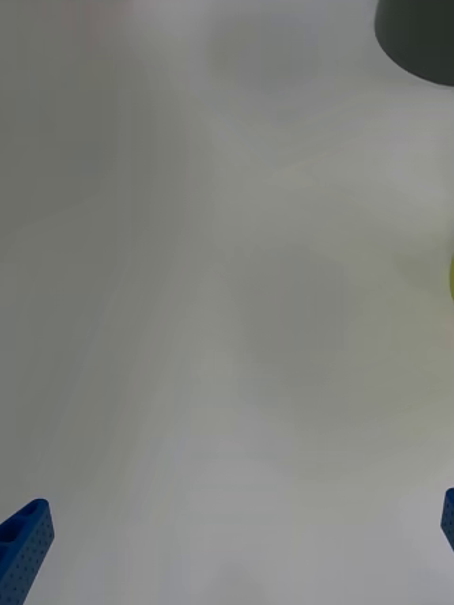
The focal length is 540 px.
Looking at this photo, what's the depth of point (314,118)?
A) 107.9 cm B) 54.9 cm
B

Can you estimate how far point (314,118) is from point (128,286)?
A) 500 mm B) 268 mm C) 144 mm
B

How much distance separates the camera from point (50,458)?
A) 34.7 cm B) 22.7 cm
A

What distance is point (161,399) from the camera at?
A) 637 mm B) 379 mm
B

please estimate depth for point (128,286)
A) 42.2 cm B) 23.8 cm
A

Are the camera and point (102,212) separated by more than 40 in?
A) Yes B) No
B

